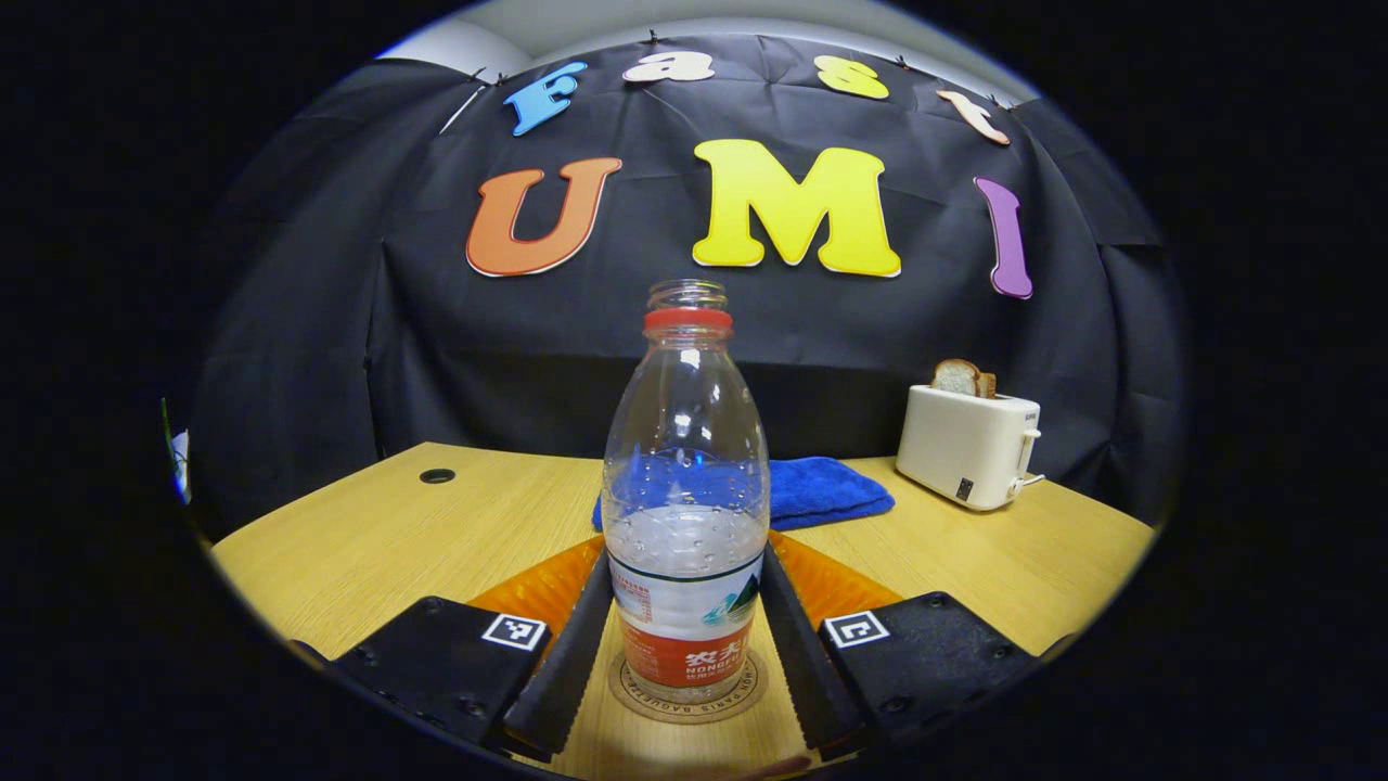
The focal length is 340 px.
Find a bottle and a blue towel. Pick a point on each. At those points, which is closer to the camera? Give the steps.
Bottle: pixel (686, 478), depth ≈ 9.5 cm
Blue towel: pixel (821, 491), depth ≈ 34.1 cm
Compare the depths: 9.5 < 34.1
Closer: bottle
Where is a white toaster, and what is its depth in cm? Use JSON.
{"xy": [971, 435], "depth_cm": 30.9}
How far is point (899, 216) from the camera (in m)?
0.424
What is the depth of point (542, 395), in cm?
48.1
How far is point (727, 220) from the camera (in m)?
0.444
